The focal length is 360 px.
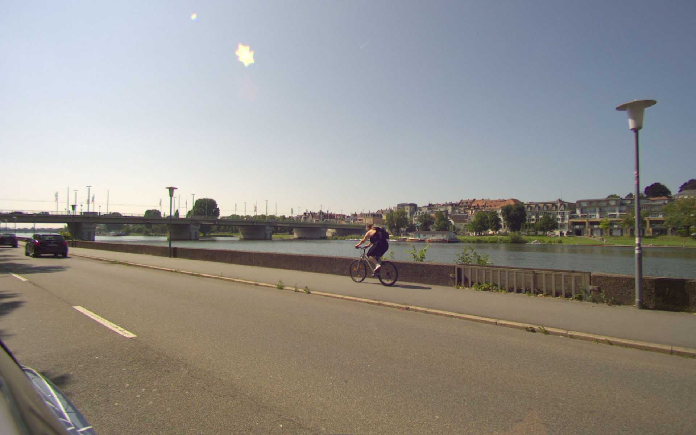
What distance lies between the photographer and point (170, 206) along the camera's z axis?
20.8 m

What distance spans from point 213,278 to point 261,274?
1.74m

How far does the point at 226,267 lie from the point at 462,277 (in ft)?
35.6

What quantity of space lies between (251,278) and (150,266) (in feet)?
27.3

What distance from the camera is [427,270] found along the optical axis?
10054 mm

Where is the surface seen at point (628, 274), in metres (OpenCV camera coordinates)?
(5.69, 1.13, 7.21)

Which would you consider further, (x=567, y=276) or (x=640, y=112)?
(x=567, y=276)

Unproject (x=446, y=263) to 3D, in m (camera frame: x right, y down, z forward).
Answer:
(2.89, 1.27, 10.04)

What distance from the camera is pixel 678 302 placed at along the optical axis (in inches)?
263

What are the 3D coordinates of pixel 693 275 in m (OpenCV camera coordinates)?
(6.49, 1.07, 6.69)

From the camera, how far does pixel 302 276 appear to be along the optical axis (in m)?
12.8

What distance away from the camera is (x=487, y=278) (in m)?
9.03

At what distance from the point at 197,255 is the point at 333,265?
9.55m

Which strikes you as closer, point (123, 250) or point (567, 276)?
point (567, 276)

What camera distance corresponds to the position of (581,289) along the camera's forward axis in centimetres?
783

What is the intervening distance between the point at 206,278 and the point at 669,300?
1226 cm

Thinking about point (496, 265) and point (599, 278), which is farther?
point (496, 265)

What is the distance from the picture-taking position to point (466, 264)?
9521mm

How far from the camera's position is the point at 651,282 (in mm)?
6958

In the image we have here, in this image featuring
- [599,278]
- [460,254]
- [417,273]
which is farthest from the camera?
[460,254]

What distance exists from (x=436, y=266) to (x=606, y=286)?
3.79 m

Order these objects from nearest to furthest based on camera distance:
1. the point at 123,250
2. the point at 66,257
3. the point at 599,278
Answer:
the point at 599,278 → the point at 66,257 → the point at 123,250

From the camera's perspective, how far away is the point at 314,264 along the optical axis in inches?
513
